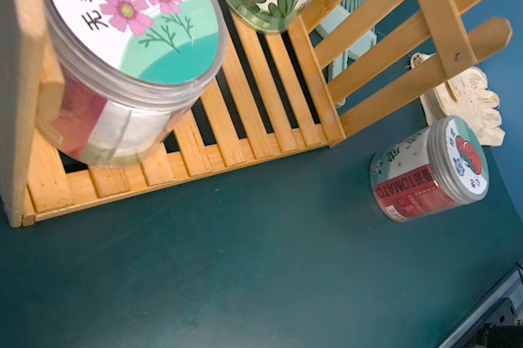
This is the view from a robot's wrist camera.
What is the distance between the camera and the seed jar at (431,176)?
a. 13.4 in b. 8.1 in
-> a.
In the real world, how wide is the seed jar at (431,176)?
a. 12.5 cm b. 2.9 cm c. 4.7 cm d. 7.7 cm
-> d.
